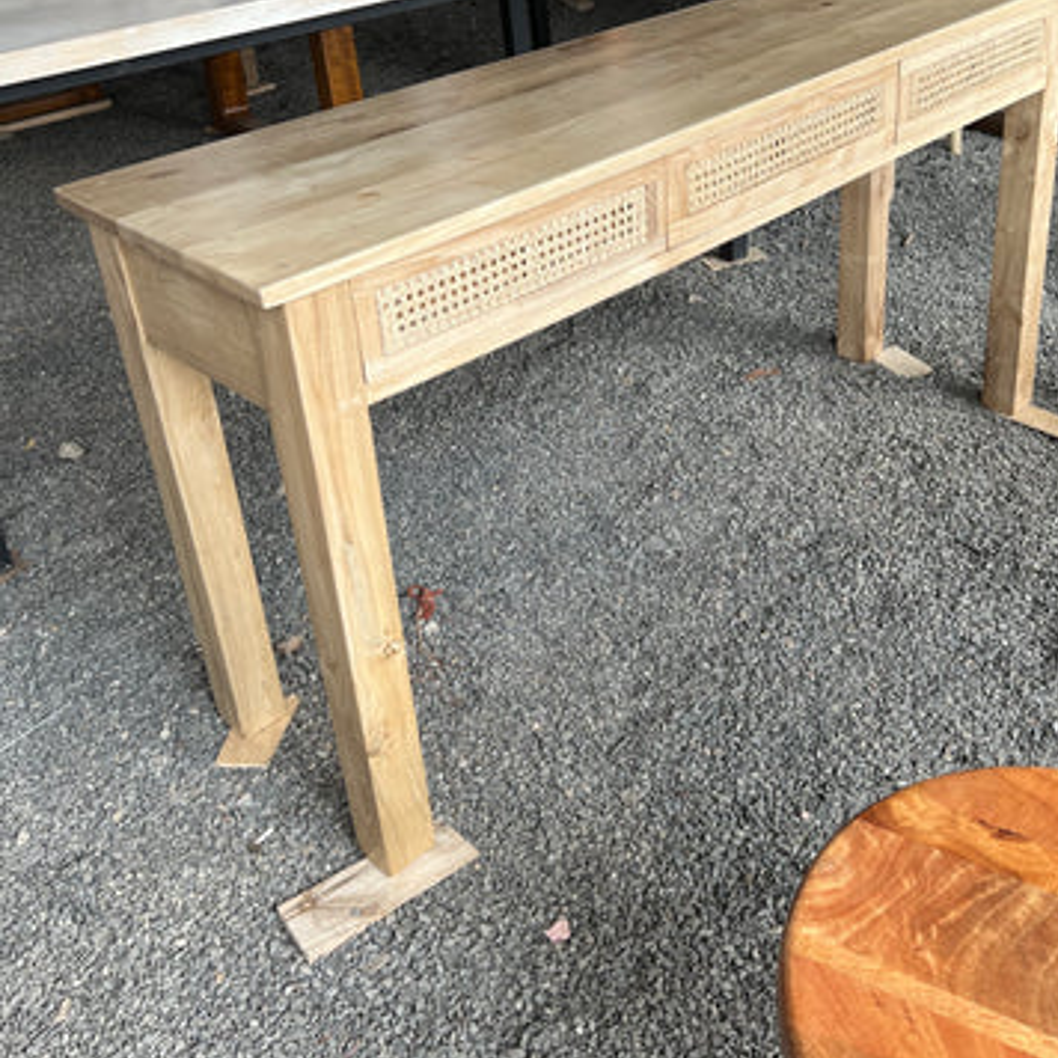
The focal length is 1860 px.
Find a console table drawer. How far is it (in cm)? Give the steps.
Pixel: (506, 280)
Opposite edges: (364, 346), (664, 209)
Apparent span = √((664 - 364)² + (346 - 209)²) = 330 px
Actual span ≈ 39.5 cm
Distance from the camera = focal length × actual span / apparent span = 1860 × 39.5 / 330 = 222.6 cm
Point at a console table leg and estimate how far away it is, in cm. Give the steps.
Pixel: (349, 569)
Opposite edges: (301, 301), (396, 872)
Apparent span = √((396 - 301)² + (872 - 301)²) = 579 px
Actual span ≈ 67.8 cm
Distance from the camera = focal length × actual span / apparent span = 1860 × 67.8 / 579 = 217.8 cm
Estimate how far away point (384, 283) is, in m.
2.097
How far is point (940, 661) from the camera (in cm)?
267.4
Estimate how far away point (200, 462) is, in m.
2.418
